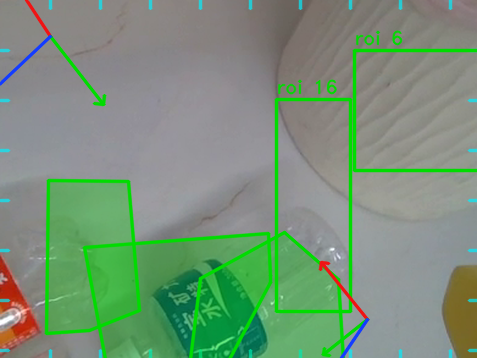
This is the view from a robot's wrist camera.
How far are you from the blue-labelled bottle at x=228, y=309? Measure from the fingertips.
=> Approx. 20.4 centimetres.
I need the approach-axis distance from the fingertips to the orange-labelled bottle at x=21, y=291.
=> Approx. 11.9 centimetres.
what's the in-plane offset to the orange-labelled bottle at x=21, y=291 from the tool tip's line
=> Left by 9.7 centimetres, then down by 12.5 centimetres.
